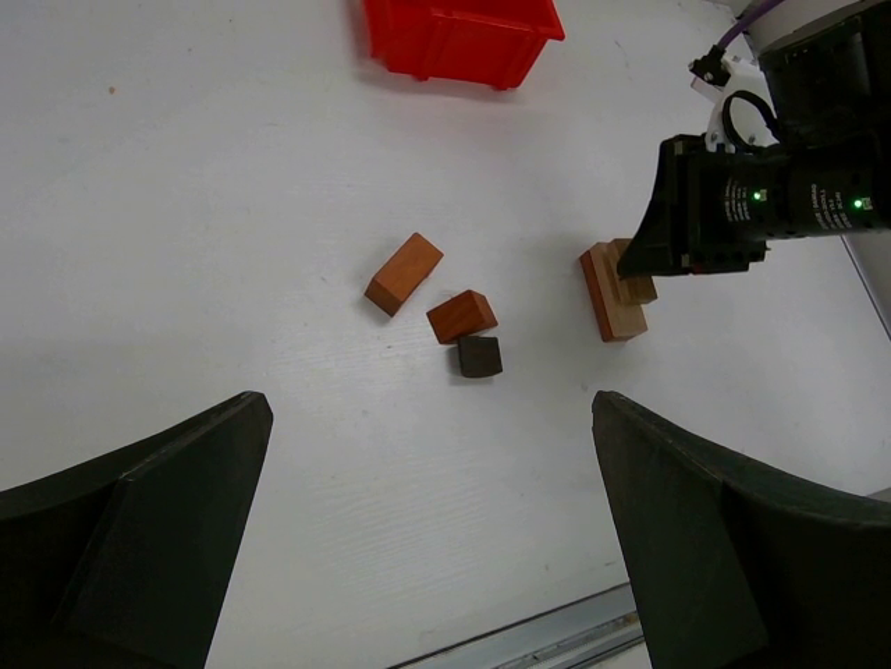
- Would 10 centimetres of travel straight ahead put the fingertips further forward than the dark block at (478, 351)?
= No.
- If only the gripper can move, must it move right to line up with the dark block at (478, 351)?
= Yes.
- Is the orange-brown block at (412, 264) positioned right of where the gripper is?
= No.
